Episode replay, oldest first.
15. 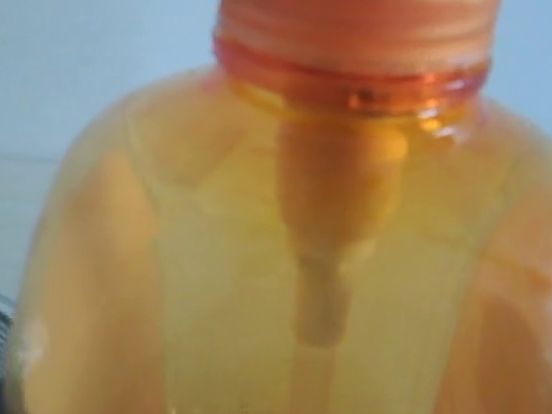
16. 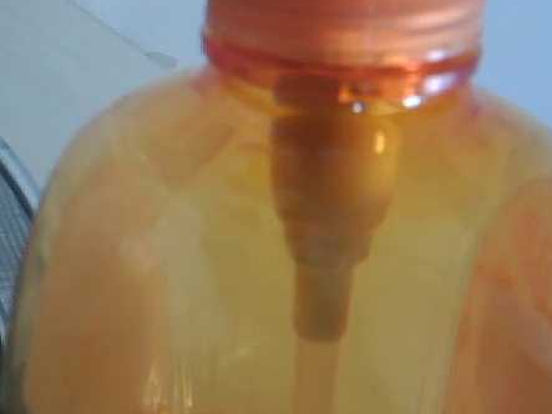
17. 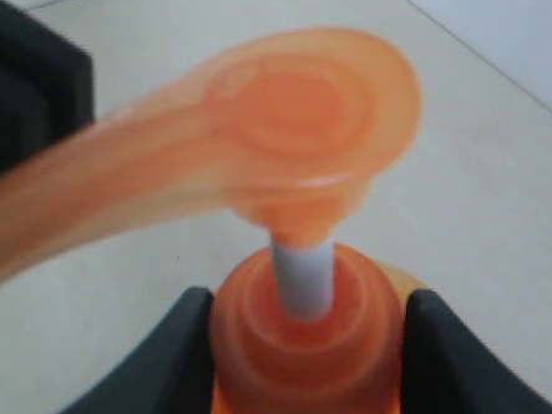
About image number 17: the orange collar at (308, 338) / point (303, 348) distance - 0.2cm
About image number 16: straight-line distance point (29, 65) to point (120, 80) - 5.6cm
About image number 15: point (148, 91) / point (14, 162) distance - 11.9cm
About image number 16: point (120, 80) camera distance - 40.0cm
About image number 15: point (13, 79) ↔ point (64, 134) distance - 5.1cm
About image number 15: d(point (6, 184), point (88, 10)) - 13.8cm
